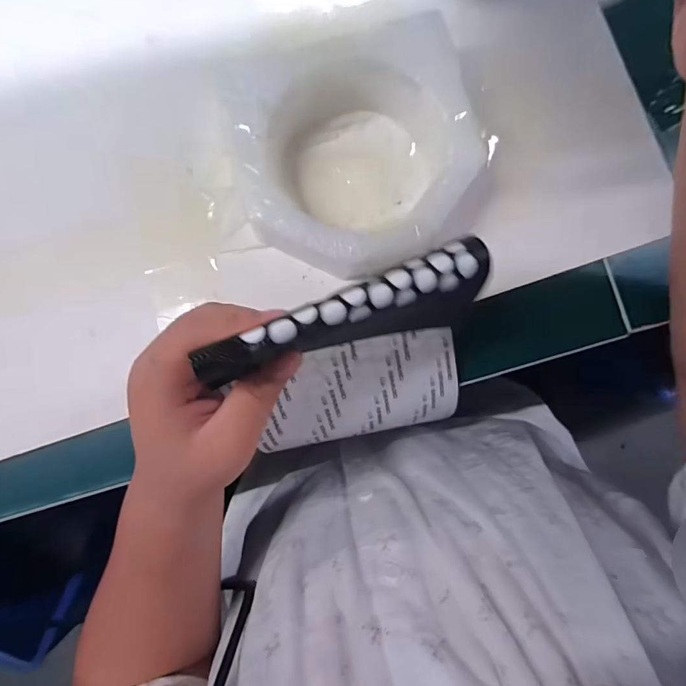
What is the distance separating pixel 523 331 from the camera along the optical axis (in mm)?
350

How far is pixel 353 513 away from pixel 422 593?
78mm

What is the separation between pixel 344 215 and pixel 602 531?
23.4 cm

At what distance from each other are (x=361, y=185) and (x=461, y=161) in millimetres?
67

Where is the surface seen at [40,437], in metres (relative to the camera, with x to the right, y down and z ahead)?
(-0.193, 0.061, 0.268)

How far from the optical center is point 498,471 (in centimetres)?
26.7

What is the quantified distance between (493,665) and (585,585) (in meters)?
0.050

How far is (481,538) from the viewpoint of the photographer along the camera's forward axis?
8.37 inches

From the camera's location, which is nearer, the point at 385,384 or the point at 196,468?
the point at 196,468

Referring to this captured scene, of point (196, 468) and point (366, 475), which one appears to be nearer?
point (196, 468)

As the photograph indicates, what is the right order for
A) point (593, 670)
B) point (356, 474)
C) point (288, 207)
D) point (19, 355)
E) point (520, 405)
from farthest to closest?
1. point (520, 405)
2. point (356, 474)
3. point (19, 355)
4. point (288, 207)
5. point (593, 670)

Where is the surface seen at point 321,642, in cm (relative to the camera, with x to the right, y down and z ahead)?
(-1.0, 14.4, 19.8)

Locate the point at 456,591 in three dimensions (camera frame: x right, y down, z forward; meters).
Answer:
(0.055, 0.120, 0.199)

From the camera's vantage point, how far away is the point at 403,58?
0.260 meters

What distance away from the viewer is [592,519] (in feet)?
0.721

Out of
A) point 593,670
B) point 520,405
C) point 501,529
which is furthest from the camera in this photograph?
point 520,405

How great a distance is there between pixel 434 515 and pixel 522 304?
195 mm

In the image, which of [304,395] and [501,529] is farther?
[304,395]

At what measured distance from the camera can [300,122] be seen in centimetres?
26.9

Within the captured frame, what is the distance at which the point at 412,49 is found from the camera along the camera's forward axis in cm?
26.1

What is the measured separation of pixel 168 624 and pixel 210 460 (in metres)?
0.141

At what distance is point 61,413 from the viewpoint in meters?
0.278

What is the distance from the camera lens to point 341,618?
20.6 cm
